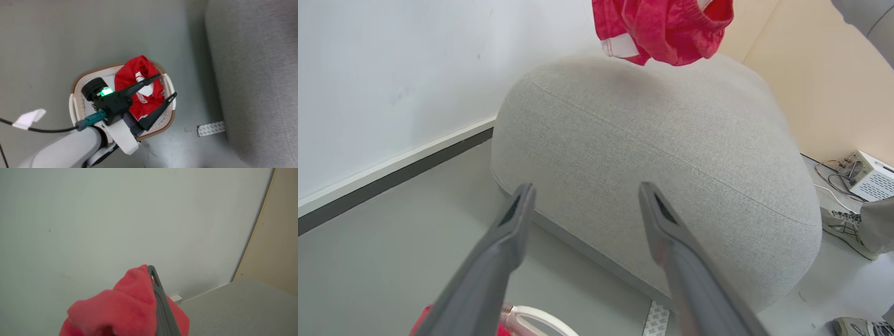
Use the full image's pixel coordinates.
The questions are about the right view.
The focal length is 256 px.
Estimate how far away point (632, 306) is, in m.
0.516
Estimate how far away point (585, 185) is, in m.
0.406
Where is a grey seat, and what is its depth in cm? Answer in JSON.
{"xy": [654, 144], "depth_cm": 36.8}
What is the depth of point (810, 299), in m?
0.667
